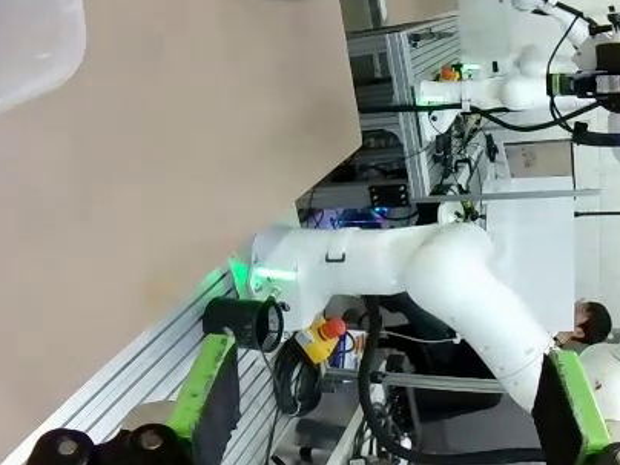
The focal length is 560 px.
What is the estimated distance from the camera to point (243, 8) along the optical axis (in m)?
0.704

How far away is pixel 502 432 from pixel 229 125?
107.41 inches

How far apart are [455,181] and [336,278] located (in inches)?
56.73

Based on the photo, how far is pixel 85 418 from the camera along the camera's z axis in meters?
0.646

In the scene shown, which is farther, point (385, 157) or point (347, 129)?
point (385, 157)

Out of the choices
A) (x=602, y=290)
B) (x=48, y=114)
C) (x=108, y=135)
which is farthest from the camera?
(x=602, y=290)

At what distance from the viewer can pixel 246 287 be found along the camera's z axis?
943 mm

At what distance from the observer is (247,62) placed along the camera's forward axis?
71.8 cm

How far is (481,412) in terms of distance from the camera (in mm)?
2821

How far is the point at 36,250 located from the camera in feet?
1.437

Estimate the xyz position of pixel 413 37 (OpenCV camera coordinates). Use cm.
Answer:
(35.7, -68.7, 185.5)

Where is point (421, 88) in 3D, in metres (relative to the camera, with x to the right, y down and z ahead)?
(0.385, -0.506, 1.878)

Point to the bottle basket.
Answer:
[45, 56]

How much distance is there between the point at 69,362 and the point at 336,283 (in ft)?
1.672

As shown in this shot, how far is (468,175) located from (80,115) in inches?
81.22

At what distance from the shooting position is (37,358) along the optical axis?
43.5cm

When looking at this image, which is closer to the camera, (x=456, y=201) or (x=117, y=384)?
(x=117, y=384)

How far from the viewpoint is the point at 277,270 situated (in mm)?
926
